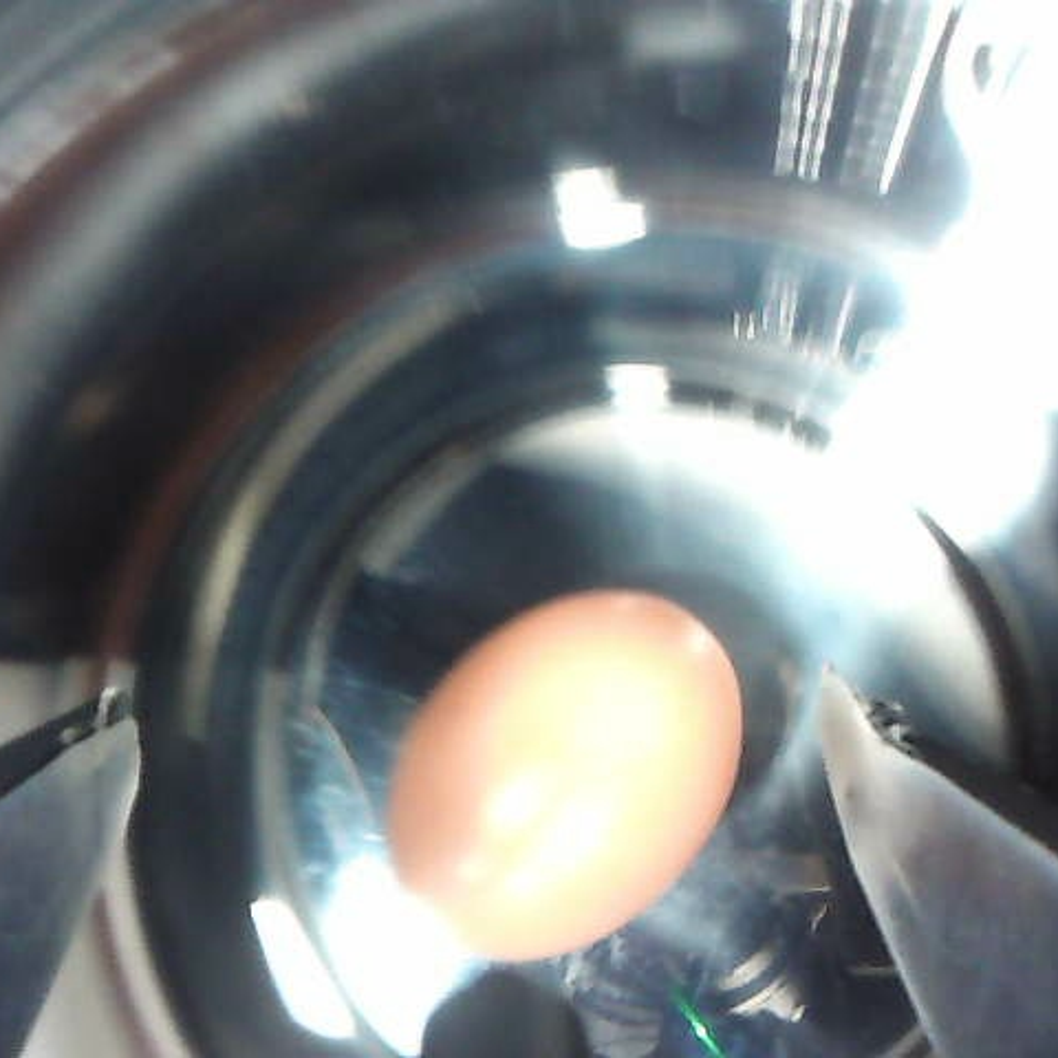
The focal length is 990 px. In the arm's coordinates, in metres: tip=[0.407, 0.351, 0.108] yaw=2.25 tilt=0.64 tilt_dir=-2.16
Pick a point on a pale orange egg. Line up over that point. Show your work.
Pale orange egg: at (569, 772)
Spot straight below the gripper: (487, 717)
Gap right in the image ≈ 0.011 m
Gap up in the image ≈ -0.007 m
Image right, in the arm's axes = (cos(yaw), sin(yaw)) = (cos(2.25), sin(2.25)) = (-0.628, 0.778)
Image up, in the arm's axes = (-sin(yaw), cos(yaw)) = (-0.778, -0.628)
Move = gap right × image right + gap up × image up = 0.011 × (-0.628, 0.778) + (-0.007) × (-0.778, -0.628) = (-0.001, 0.013) m
New position = tip + move = (0.407, 0.351) + (-0.001, 0.013) = (0.406, 0.364) m
Length of the move = √((-0.001)² + 0.013²) = 0.013 m
Lined up before the move (within 0.02 m)? 0.013 < 0.02, so yes
